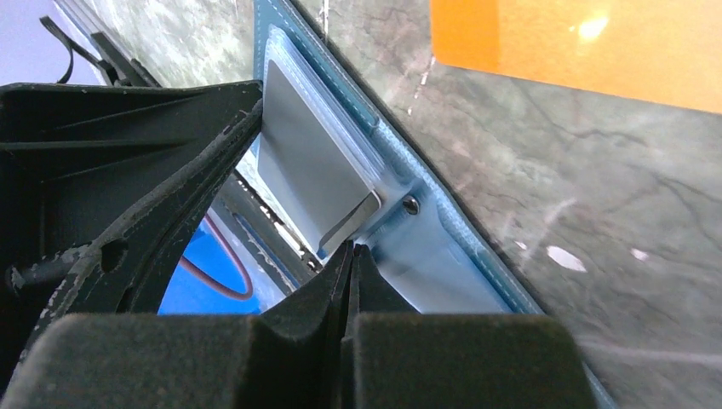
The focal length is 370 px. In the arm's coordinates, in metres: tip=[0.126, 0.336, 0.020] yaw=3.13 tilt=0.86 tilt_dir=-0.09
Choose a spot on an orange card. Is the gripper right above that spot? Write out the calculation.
Orange card: pixel (633, 48)
Where the gripper would land: (368, 239)
Error right in the picture ≈ 0.057 m
Error up in the picture ≈ 0.098 m
Picture right, in the arm's axes = (cos(yaw), sin(yaw)) = (cos(3.13), sin(3.13)) = (-1.000, 0.012)
Picture up, in the arm's axes = (-sin(yaw), cos(yaw)) = (-0.012, -1.000)
Move = error right × picture right + error up × picture up = 0.057 × (-1.000, 0.012) + 0.098 × (-0.012, -1.000) = (-0.058, -0.097) m
Target = tip + move = (0.126, 0.336) + (-0.058, -0.097) = (0.068, 0.239) m
Length of the move = √((-0.058)² + (-0.097)²) = 0.113 m
Lined up (within 0.02 m)? 0.113 ≥ 0.02, so no
